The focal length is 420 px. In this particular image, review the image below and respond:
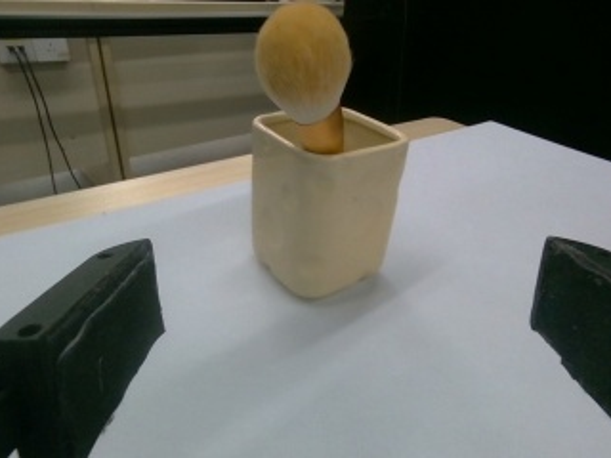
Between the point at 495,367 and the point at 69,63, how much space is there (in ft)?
4.419

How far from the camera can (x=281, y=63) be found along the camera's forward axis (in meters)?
0.178

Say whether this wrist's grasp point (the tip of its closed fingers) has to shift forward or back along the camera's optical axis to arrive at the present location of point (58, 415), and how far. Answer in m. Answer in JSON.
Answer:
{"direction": "back", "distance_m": 0.056}

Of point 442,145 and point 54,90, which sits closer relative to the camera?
point 442,145

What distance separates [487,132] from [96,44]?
1.131 metres

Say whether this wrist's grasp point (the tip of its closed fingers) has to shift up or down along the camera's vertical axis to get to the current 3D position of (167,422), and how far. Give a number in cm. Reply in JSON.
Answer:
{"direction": "down", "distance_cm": 8.9}

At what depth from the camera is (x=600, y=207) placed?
44.2cm

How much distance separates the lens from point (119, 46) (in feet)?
4.131

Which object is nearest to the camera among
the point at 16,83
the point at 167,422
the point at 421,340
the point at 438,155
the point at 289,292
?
the point at 167,422

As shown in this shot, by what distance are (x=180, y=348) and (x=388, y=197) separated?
0.159m

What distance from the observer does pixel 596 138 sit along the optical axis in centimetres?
93.7

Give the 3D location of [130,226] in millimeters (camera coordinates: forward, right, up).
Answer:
(349, -148, 2)

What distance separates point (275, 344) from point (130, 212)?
7.74 inches

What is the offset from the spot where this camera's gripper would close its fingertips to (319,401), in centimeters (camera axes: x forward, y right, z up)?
(10.8, -0.2, -8.5)

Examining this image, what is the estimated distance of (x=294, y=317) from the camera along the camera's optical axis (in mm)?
273

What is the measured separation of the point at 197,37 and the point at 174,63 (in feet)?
0.393

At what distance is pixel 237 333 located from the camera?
0.258 m

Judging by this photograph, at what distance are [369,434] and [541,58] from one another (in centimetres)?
109.6

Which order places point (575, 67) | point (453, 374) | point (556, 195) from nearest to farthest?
point (453, 374) → point (556, 195) → point (575, 67)

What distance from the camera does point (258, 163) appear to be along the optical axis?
269 millimetres

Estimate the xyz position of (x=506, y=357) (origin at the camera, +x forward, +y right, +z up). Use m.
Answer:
(0.256, 0.125, -0.080)

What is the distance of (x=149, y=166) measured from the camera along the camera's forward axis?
1504mm

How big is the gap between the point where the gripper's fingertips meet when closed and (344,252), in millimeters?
157

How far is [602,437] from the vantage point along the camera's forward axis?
21.5 cm

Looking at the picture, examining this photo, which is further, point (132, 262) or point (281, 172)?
point (281, 172)

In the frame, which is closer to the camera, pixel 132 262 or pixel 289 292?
pixel 132 262

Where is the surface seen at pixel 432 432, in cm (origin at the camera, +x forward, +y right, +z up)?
(21.1, 6.5, -10.4)
